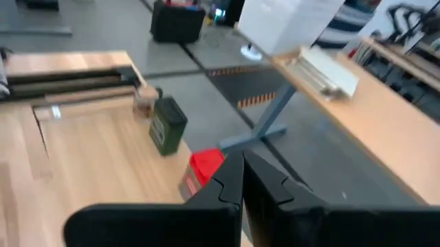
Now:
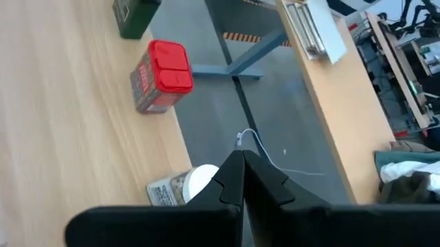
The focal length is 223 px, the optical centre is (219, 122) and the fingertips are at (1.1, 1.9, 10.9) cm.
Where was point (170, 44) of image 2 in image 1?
[206, 153]
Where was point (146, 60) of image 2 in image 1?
[189, 172]
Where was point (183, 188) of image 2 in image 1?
out of view
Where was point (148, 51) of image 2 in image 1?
[190, 164]
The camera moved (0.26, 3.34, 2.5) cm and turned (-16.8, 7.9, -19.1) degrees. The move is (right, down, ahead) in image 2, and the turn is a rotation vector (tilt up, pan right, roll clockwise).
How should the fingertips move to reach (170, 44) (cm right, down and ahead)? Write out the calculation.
Match in image 1: (206, 153)
Lens distortion: small
Without the rotation = (206, 153) rotated by (16.8, -7.9, 19.1) degrees = (176, 77)
Disparity in y = 77 − 44 = 33 px
Pixels from centre = 77 − 122 = -45 px
Depth = (focal length × move down − pixels from centre × move ahead) / disparity = (223 × 3.34 − (-45) × 2.5) / 33 = (744.82 − (-112.5)) / 33 = 857.32 / 33 = 26.0 cm
Right of the camera = (x − centre x) × depth / focal length = (170 − 219) × 26.0 / 223 = -5.7 cm
Down from the camera = (y − centre y) × depth / focal length = (44 − 122) × 26.0 / 223 = -9.1 cm
Offset = (right, down, depth) − fingertips = (-5.7, -9.1, 26.0) − (1.1, 1.9, 10.9) = (-6.8, -11.0, 15.1) cm
Is that point where the fingertips would close? no
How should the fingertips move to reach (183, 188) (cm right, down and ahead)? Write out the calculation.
Match in image 1: out of view, so can't triangulate
Depth by eye ≈ 21.2 cm
Right of the camera = (x − centre x) × depth / focal length = (183 − 219) × 21.2 / 223 = -3.4 cm
Down from the camera = (y − centre y) × depth / focal length = (188 − 122) × 21.2 / 223 = 6.3 cm
Offset = (right, down, depth) − fingertips = (-3.4, 6.3, 21.2) − (1.1, 1.9, 10.9) = (-4.5, 4.4, 10.3) cm
Is that point where the fingertips would close? no
